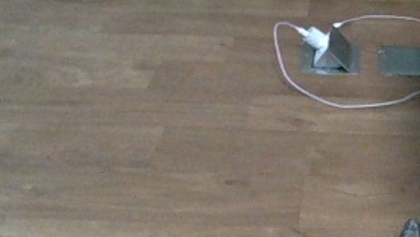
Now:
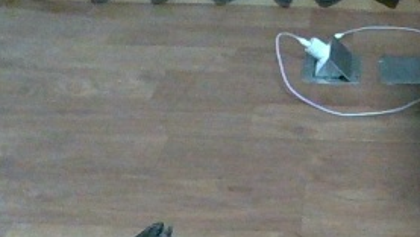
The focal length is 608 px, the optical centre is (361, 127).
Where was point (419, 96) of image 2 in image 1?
[419, 88]
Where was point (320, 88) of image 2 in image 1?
[319, 79]
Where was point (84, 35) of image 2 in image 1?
[79, 23]
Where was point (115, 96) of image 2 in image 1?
[111, 86]
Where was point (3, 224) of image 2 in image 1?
out of view
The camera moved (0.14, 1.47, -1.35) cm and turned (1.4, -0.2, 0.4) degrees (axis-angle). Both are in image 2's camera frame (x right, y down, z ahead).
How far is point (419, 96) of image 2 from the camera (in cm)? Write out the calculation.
In image 1: (419, 88)
Lens distortion: small
Without the rotation = (419, 88) rotated by (-1.4, 0.2, -0.4) degrees = (421, 102)
Disparity in y = 102 − 96 = 6 px, too small to triangulate
Depth by eye ≈ 118.2 cm
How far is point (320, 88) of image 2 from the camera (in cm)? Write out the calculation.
In image 1: (319, 79)
Lens distortion: small
Without the rotation = (319, 79) rotated by (-1.4, 0.2, -0.4) degrees = (321, 94)
Disparity in y = 94 − 88 = 6 px, too small to triangulate
Depth by eye ≈ 118.6 cm
